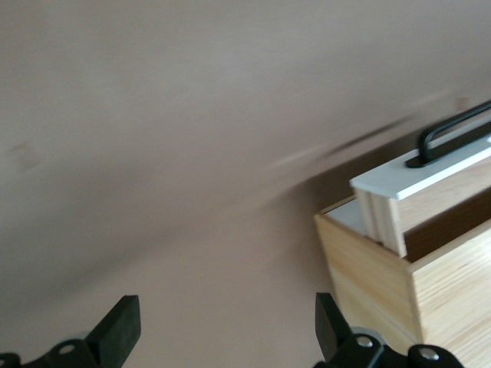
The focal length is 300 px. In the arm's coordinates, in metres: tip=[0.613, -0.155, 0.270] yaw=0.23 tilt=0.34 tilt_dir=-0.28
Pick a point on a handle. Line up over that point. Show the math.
Handle: at (428, 155)
Spot straight below the gripper: (182, 186)
Gap right in the picture ≈ 0.270 m
Gap up in the picture ≈ 0.048 m
Picture right, in the arm's axes = (cos(yaw), sin(yaw)) = (cos(0.23), sin(0.23)) = (0.974, 0.228)
Picture up, in the arm's axes = (-sin(yaw), cos(yaw)) = (-0.228, 0.974)
Move = gap right × picture right + gap up × picture up = 0.270 × (0.974, 0.228) + 0.048 × (-0.228, 0.974) = (0.252, 0.108) m
Goal = tip + move = (0.613, -0.155) + (0.252, 0.108) = (0.865, -0.047) m
Distance to move = √(0.252² + 0.108²) = 0.274 m
Lined up to begin with (within 0.02 m)? 0.274 ≥ 0.02, so no
